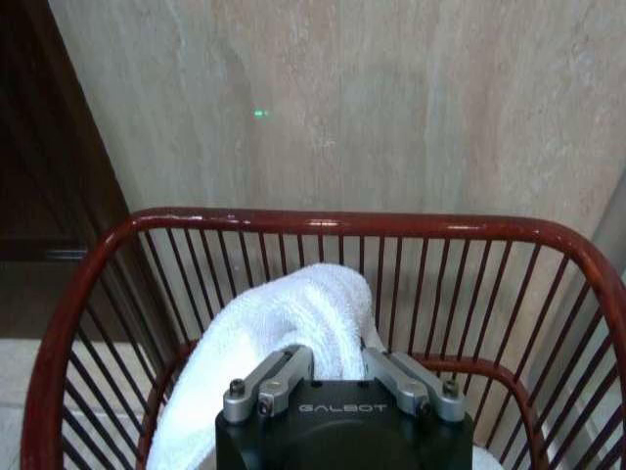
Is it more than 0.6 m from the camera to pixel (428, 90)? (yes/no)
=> No.
